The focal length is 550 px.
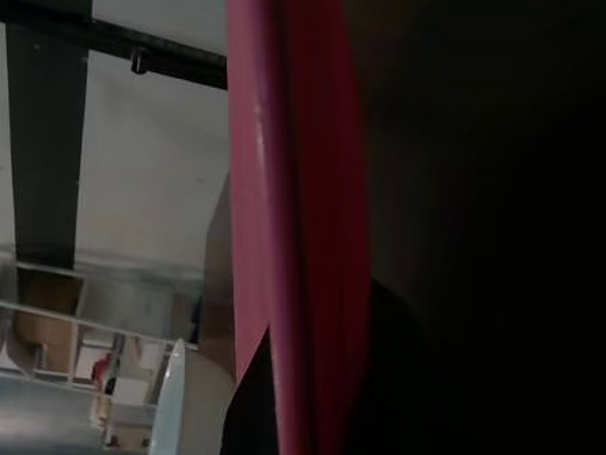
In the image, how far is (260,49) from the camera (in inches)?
2.24

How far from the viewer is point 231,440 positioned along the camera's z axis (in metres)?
0.068

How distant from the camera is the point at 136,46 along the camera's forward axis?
1198mm

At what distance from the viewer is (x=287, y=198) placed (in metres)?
0.056

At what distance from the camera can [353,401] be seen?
0.070 meters
